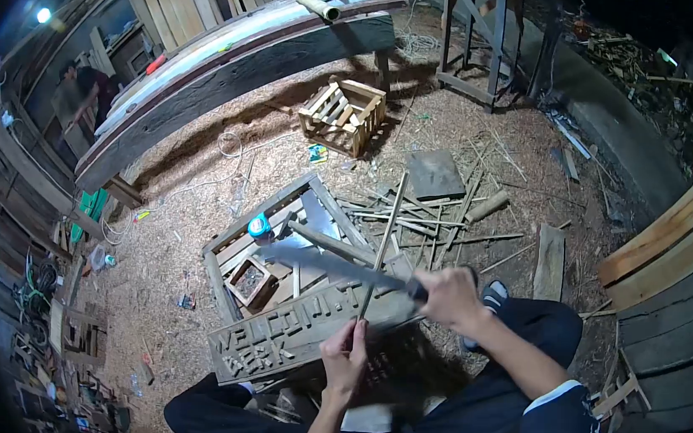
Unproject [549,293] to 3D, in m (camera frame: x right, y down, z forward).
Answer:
(0.720, 0.279, 0.684)

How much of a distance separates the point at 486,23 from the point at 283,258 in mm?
1253

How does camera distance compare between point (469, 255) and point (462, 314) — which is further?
point (469, 255)

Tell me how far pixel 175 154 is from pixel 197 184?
36.4 centimetres

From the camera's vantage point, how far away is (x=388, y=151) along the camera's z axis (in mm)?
1172

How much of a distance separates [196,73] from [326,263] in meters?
1.021

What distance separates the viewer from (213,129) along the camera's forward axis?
133.1 cm

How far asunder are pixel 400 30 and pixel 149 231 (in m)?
2.423

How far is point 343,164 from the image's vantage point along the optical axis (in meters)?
1.182

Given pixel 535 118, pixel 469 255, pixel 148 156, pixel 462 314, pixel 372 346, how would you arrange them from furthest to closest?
1. pixel 148 156
2. pixel 535 118
3. pixel 469 255
4. pixel 372 346
5. pixel 462 314

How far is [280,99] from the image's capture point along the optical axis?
135.4 cm

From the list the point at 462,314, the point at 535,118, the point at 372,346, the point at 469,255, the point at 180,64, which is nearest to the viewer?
the point at 462,314

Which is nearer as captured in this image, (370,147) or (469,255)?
(469,255)

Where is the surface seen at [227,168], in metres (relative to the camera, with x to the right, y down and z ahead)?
(-0.651, -0.259, 1.296)

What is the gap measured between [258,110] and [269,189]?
0.548 m

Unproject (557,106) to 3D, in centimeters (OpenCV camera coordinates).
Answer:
(144.7, -77.8, 122.9)

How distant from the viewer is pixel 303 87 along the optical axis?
1.352 meters

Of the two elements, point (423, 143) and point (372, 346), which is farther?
point (423, 143)

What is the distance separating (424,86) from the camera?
138.0cm

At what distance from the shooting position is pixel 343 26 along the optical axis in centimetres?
89.3

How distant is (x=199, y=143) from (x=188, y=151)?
0.107 m

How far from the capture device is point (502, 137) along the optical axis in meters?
1.098

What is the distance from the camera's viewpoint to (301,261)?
23.35 inches
